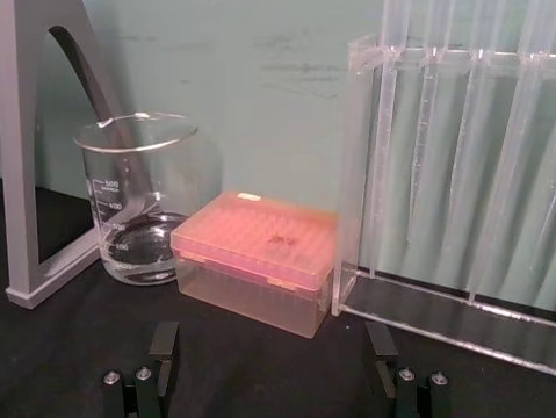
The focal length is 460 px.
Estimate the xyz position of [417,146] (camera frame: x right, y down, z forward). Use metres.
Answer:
(0.097, -0.044, 0.323)

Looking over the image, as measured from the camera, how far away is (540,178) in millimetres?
303

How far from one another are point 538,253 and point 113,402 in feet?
0.99

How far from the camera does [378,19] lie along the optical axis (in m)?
0.30

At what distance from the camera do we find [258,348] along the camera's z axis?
1.003 ft

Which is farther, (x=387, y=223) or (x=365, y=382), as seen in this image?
(x=387, y=223)

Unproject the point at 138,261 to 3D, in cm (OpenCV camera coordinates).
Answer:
(-10.8, 4.1, 34.9)

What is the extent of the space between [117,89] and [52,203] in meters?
0.16

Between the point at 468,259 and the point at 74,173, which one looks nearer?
the point at 468,259

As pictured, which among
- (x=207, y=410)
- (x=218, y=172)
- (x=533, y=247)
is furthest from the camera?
(x=218, y=172)

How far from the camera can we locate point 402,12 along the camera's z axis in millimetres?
259

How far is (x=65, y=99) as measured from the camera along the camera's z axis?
44.9 centimetres

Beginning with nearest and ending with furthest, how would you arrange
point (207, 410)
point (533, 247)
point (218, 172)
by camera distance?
1. point (207, 410)
2. point (533, 247)
3. point (218, 172)

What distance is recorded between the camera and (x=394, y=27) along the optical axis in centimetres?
26.3

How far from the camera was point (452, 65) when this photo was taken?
0.26m

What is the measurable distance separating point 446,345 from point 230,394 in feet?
0.48

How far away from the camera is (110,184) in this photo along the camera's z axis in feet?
1.04

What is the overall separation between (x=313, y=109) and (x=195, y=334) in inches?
7.29

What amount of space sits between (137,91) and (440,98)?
0.26 meters

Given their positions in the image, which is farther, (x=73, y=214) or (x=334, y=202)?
(x=73, y=214)

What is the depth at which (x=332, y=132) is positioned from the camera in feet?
1.15

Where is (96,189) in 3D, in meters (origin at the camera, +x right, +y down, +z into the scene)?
(-0.132, -0.014, 0.325)

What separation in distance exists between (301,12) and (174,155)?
135 millimetres
